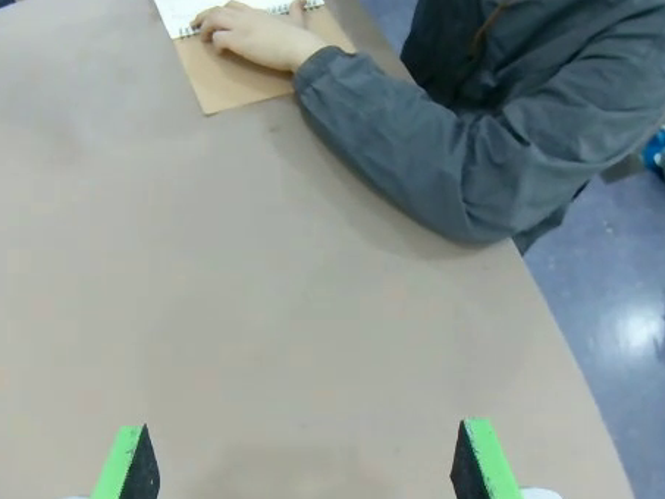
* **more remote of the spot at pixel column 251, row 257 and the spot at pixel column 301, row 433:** the spot at pixel column 251, row 257
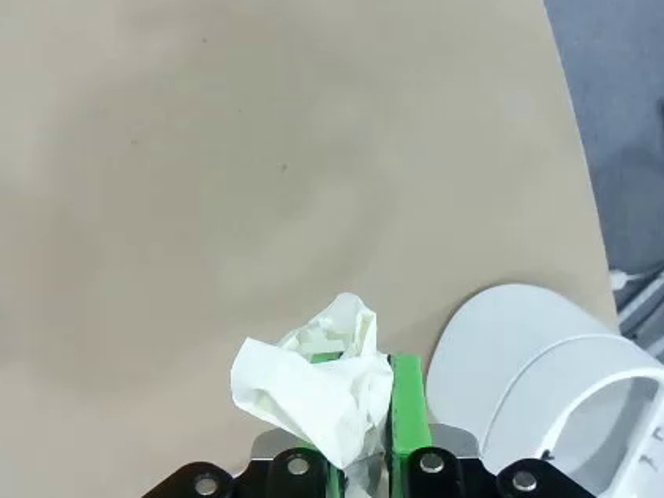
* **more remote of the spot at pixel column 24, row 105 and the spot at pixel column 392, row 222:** the spot at pixel column 392, row 222
